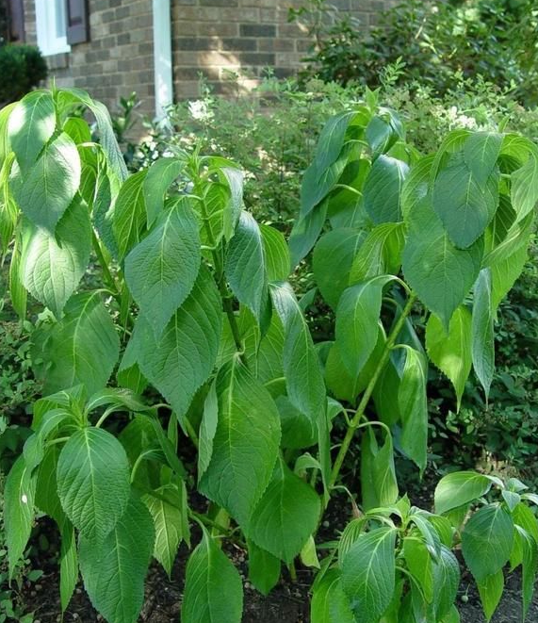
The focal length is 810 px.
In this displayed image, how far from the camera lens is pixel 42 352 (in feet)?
6.20

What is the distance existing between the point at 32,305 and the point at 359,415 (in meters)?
1.05

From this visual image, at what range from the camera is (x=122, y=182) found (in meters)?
1.76

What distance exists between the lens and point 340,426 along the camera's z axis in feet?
8.65

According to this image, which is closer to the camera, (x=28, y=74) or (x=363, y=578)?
(x=363, y=578)

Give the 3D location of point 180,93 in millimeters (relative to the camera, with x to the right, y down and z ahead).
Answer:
(-725, -1781, 6686)

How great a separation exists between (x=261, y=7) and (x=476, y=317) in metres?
5.81

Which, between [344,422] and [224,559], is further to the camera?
[344,422]

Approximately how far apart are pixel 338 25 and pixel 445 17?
82 cm

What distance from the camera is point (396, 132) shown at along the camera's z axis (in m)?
2.02

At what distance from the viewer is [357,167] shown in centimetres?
222

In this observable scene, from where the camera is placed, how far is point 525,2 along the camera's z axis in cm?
603

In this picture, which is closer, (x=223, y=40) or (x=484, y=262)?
(x=484, y=262)

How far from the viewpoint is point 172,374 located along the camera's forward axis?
1.47m

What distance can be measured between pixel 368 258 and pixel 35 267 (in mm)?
745

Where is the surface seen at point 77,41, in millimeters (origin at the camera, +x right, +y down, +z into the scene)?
(-1959, -2759, 8372)

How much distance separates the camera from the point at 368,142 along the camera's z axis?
78.9 inches

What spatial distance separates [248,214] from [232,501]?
1.84 ft

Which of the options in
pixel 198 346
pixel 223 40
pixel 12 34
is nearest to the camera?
pixel 198 346

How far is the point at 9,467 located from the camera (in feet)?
7.47

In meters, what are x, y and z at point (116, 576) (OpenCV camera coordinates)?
(-0.30, 0.52, 1.59)

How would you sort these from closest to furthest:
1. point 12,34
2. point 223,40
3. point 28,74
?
1. point 223,40
2. point 28,74
3. point 12,34

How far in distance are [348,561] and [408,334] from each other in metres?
0.73
